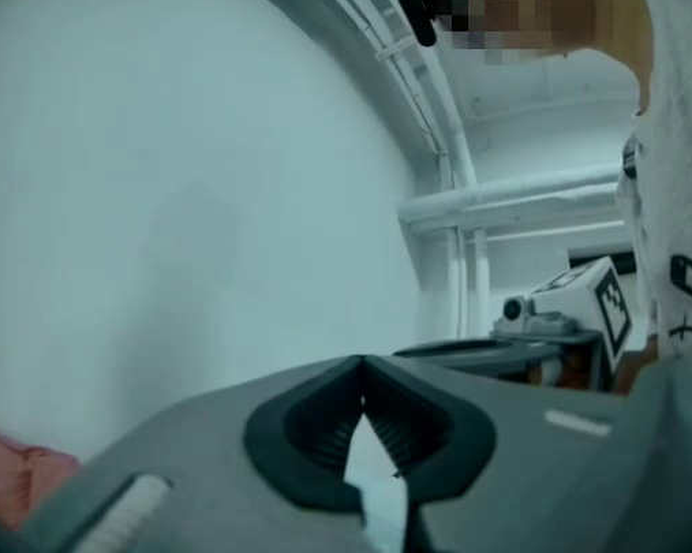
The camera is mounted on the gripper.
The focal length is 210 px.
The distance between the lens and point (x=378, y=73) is 1.2 m.
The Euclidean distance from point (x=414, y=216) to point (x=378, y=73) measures 1.3 m.
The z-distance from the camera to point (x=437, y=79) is 0.9 m.
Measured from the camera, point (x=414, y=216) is 1.3 m away.
